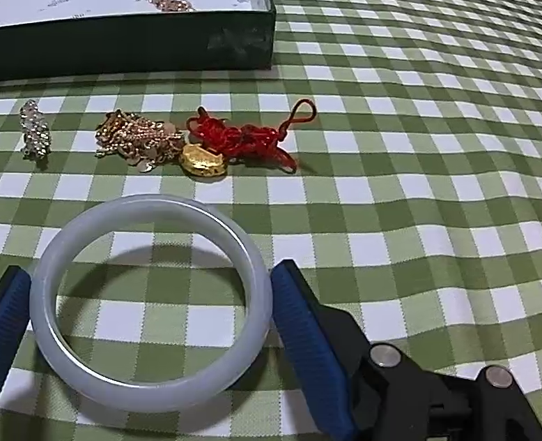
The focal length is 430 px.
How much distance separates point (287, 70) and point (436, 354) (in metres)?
0.166

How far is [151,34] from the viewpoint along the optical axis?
198 millimetres

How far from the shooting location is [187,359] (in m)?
0.124

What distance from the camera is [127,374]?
0.118m

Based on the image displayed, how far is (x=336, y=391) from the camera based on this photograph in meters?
0.080

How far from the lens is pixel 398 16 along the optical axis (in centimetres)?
29.6

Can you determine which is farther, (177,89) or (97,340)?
(177,89)

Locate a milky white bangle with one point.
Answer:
[148, 388]

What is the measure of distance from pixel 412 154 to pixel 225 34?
0.366 feet

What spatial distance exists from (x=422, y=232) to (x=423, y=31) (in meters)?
0.192

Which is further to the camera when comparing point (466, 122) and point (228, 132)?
point (466, 122)

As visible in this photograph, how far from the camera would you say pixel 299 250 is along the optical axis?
6.10 inches

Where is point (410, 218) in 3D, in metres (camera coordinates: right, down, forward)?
(0.058, 0.000, 0.169)

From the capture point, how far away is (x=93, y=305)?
0.430ft

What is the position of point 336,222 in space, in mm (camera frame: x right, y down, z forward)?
(25, 1, 164)

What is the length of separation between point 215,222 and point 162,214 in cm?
1.7

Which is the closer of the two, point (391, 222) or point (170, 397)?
point (170, 397)

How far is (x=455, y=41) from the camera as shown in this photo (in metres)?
0.282
